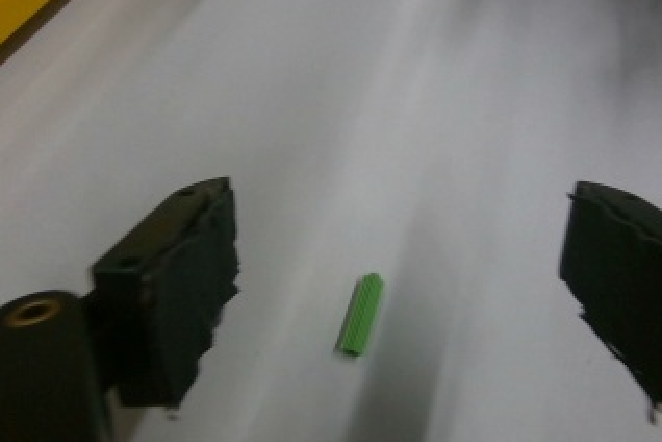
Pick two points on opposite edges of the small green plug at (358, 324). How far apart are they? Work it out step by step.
Actual span ≈ 2.5 cm
Edge pixels: (348, 355), (375, 274)
Span in pixels = sqrt((375 - 348)^2 + (355 - 274)^2) = 85 px
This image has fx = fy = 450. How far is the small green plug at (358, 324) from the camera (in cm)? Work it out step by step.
Depth = focal length * actual span / span in pixels = 450 * 2.5 / 85 = 13.2 cm
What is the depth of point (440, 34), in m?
0.213
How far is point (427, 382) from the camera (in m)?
0.132
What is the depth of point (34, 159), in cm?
15.1
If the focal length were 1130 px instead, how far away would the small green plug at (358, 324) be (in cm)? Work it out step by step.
Depth = focal length * actual span / span in pixels = 1130 * 2.5 / 85 = 33.2 cm
